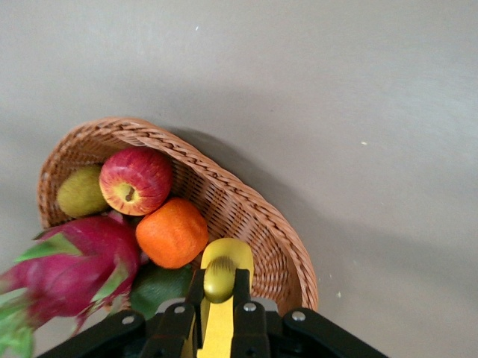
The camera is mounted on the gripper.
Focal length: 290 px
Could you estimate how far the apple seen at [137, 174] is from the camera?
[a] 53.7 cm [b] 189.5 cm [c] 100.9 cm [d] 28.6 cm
[d]

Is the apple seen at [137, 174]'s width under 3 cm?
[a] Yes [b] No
[b]

